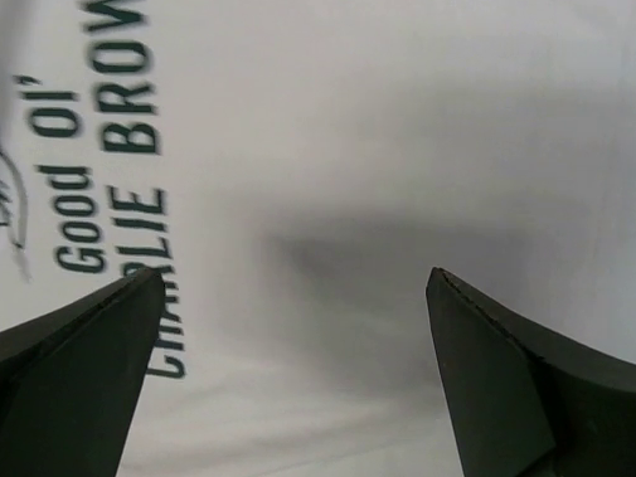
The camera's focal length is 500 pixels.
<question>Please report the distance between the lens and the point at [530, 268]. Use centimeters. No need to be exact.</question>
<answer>Estimated at 20 cm.</answer>
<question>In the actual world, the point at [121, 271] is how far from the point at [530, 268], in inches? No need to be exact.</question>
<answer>7 in</answer>
